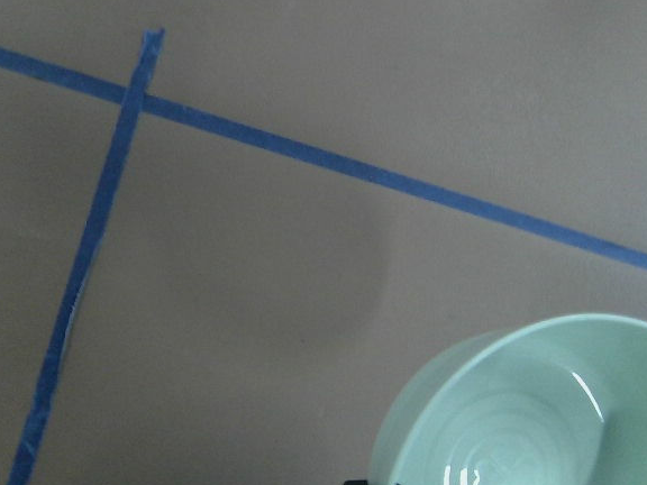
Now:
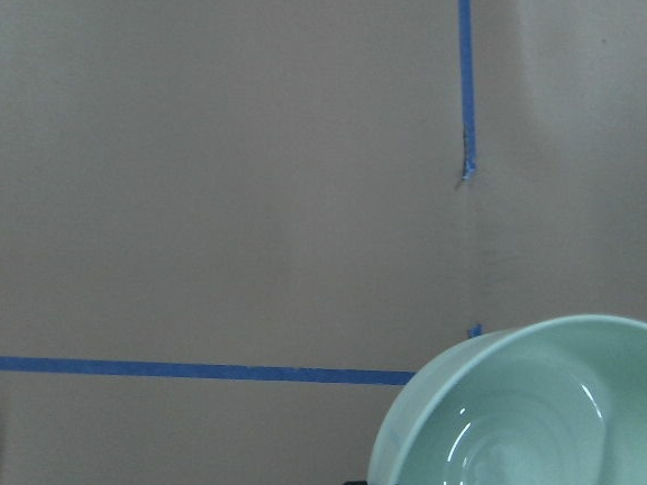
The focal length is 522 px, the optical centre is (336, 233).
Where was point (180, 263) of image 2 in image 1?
out of view
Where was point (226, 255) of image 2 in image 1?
out of view
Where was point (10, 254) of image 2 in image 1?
out of view
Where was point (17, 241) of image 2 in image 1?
out of view
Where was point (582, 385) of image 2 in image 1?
moved
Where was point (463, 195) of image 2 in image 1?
out of view
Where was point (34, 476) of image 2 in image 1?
out of view
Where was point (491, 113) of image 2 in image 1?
out of view
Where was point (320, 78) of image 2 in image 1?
out of view
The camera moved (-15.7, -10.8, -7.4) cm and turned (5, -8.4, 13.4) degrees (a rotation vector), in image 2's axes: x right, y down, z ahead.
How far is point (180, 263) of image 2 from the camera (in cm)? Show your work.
Same point in image 1: out of view, so can't triangulate
Depth ≈ 39.2 cm
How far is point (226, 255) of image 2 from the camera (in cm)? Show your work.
Same point in image 1: out of view, so can't triangulate
Depth ≈ 39.4 cm
